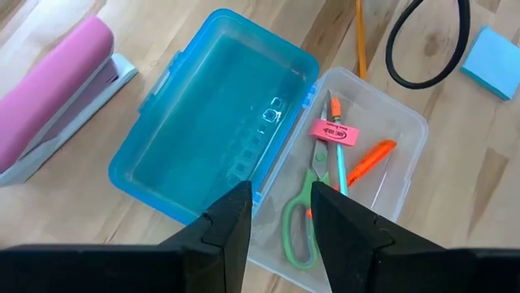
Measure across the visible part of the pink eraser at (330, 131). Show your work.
True size ≈ 5.0 cm
Opposite edges: (312, 126), (356, 139)
Size in the image = √((356 - 312)² + (139 - 126)²) = 46 px
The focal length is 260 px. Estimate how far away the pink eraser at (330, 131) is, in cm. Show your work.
Depth = focal length × true size / size in the image = 260 × 5.0 / 46 = 28.3 cm
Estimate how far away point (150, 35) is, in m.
0.306
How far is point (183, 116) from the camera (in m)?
0.293
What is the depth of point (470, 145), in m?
0.336
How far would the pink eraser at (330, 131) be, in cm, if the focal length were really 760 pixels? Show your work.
Depth = focal length × true size / size in the image = 760 × 5.0 / 46 = 82.6 cm
